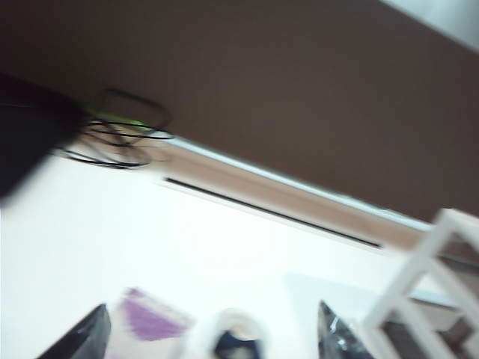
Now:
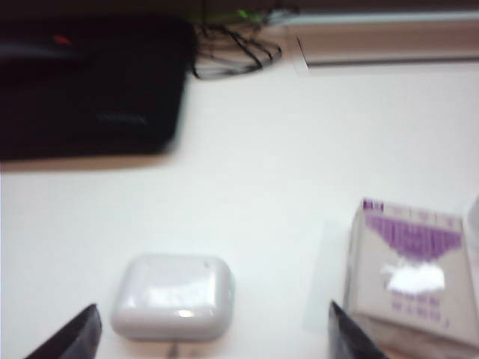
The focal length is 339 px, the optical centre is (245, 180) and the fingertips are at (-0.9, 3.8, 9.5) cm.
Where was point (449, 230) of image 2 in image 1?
[177, 324]
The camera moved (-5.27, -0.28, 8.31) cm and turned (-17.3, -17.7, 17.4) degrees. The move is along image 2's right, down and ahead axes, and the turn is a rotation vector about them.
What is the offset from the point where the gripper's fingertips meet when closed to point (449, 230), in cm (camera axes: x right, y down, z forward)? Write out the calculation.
In image 1: (177, 324)
Lens distortion: small
With the camera's turn undone = (177, 324) rotated by (17.3, 17.7, -17.4) degrees = (311, 212)
Parallax in x = 311 - 449 = -138 px
Pixels from centre = 311 - 245 = 66 px
Depth = (focal length * move right - pixels from centre * move ahead) / parallax = (339 * (-5.27) - 66 * 8.31) / (-138) = (-1786.53 - 548.46) / (-138) = -2334.99 / (-138) = 16.9 cm
Right of the camera = (x - centre x) * depth / focal length = (449 - 245) * 16.9 / 339 = 10.2 cm
Down from the camera = (y - centre y) * depth / focal length = (230 - 180) * 16.9 / 339 = 2.5 cm
Offset = (right, down, depth) - fingertips = (10.2, 2.5, 16.9) - (-0.9, 3.8, 9.5) = (11.1, -1.3, 7.4) cm
Between the fingers? no
